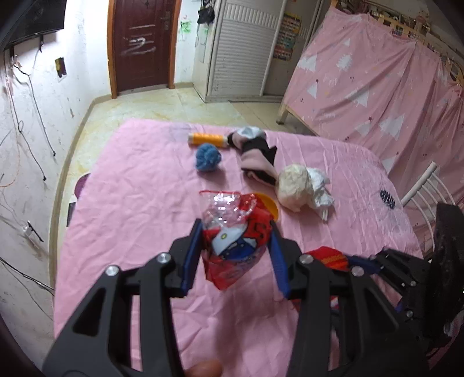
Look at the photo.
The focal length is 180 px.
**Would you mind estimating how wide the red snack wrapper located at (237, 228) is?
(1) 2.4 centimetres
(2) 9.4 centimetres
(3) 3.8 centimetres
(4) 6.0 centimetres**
3

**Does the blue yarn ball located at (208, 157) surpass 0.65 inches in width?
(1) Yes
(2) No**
1

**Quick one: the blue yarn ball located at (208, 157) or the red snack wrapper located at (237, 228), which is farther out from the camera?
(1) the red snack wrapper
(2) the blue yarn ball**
2

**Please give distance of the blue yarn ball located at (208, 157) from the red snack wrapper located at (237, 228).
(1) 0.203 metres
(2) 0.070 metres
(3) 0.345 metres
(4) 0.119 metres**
4

